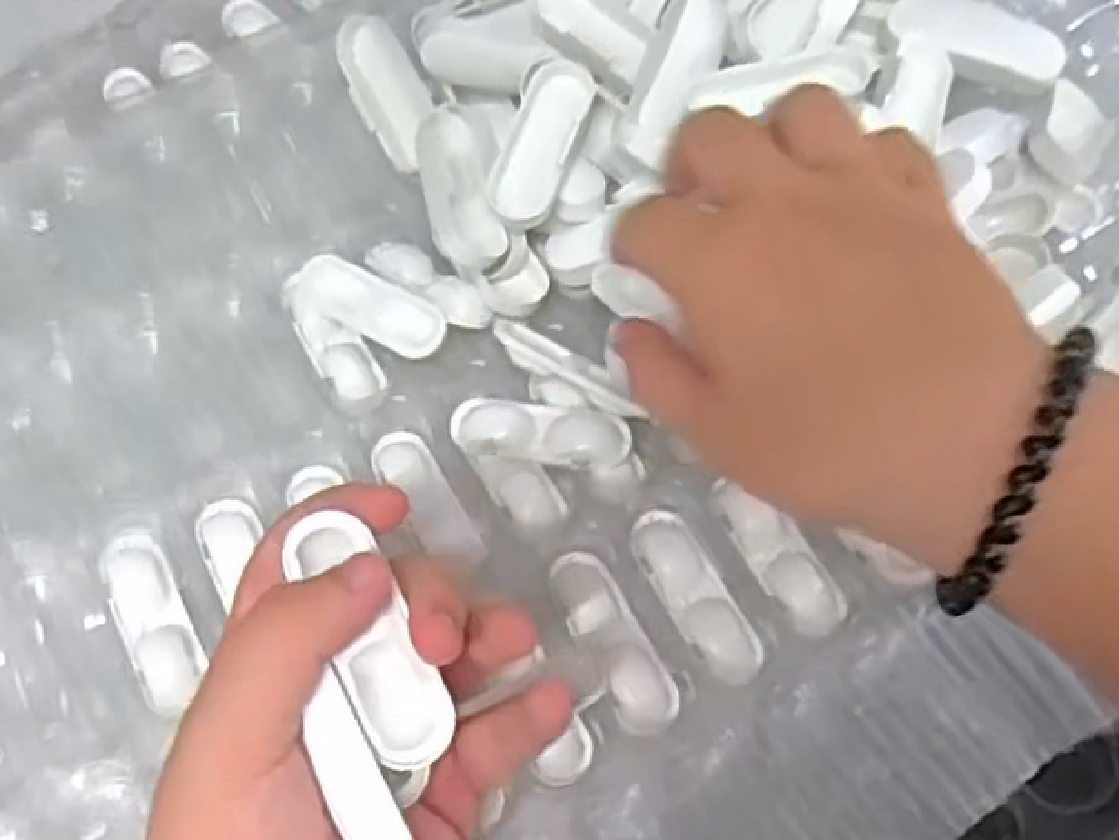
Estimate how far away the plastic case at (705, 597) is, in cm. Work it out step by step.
Edges: (644, 512), (748, 681)
True size ~ 6.4 cm
Apparent size = sqrt((748 - 644)**2 + (681 - 512)**2) = 198 px
Focal length ~ 1140 px
Distance from the camera = focal length * true size / apparent size = 1140 * 6.4 / 198 = 36.8 cm
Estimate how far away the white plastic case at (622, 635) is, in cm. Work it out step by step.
Edges: (563, 554), (663, 729)
True size ~ 6.4 cm
Apparent size = sqrt((663 - 563)**2 + (729 - 554)**2) = 202 px
Distance from the camera = focal length * true size / apparent size = 1140 * 6.4 / 202 = 36.1 cm
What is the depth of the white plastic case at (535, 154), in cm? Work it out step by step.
Edges: (572, 62), (508, 225)
True size ~ 6.3 cm
Apparent size = sqrt((572 - 508)**2 + (225 - 62)**2) = 175 px
Distance from the camera = focal length * true size / apparent size = 1140 * 6.3 / 175 = 41.0 cm
